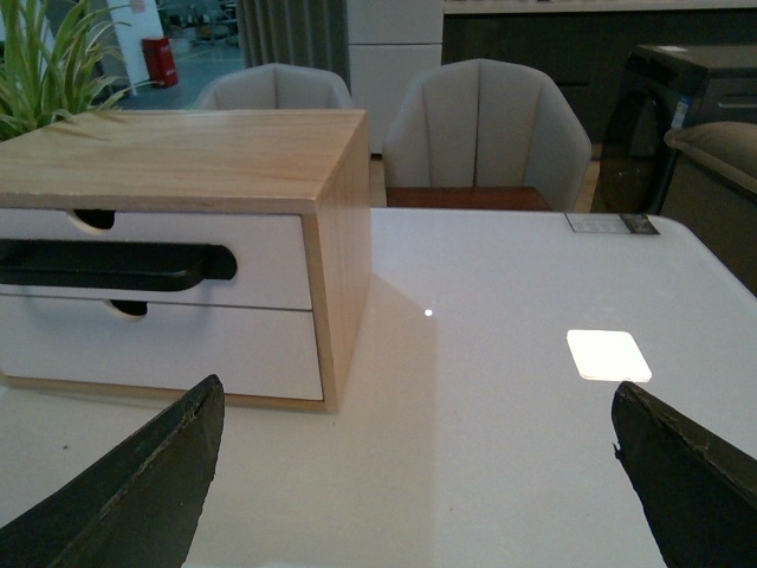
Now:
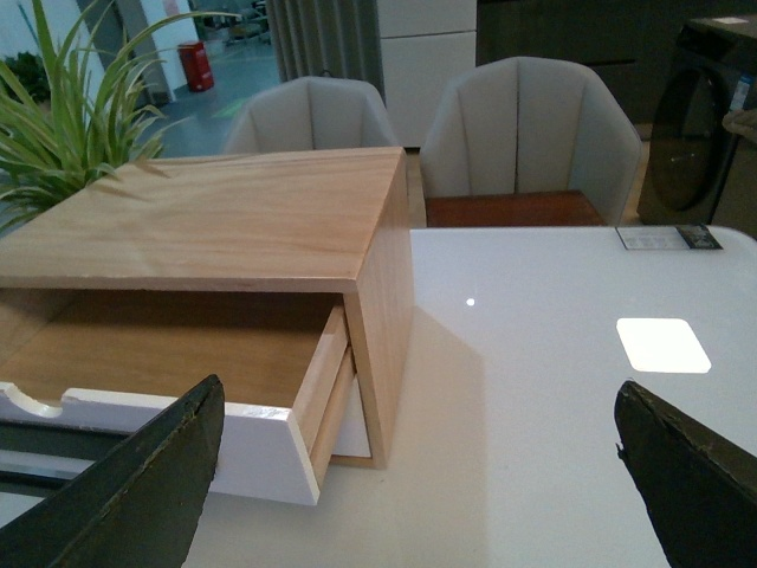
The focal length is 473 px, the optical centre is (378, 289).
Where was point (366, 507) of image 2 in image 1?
[316, 446]
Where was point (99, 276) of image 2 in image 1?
[52, 193]
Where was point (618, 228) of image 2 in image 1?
[567, 214]
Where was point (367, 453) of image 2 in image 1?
[318, 395]
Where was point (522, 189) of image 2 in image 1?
[480, 183]
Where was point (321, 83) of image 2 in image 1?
[288, 70]
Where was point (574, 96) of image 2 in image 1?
[531, 98]
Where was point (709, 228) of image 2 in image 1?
[648, 217]
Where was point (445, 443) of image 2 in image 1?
[397, 391]
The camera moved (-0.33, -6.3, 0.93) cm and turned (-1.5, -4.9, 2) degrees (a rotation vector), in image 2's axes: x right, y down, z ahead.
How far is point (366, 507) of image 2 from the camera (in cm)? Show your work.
Same point in image 1: (316, 446)
Lens distortion: small
Corrected for the turn = (316, 446) rotated by (1.5, 4.9, -2) degrees = (362, 433)
Shift in y = 433 - 507 = -74 px
Pixels from centre = 433 - 289 = 144 px
Depth = (focal length * move down - pixels from centre * move ahead) / shift = (473 * (-6.3) - 144 * 0.93) / (-74) = (-2979.9 - 133.92) / (-74) = -3113.82 / (-74) = 42.1 cm
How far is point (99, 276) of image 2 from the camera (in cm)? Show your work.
Same point in image 1: (52, 193)
Lens distortion: small
Corrected for the turn = (52, 193) rotated by (1.5, 4.9, -2) degrees = (104, 196)
Shift in y = 196 - 276 = -80 px
Pixels from centre = 196 - 289 = -93 px
Depth = (focal length * move down - pixels from centre * move ahead) / shift = (473 * (-6.3) - (-93) * 0.93) / (-80) = (-2979.9 - (-86.49)) / (-80) = -2893.41 / (-80) = 36.2 cm
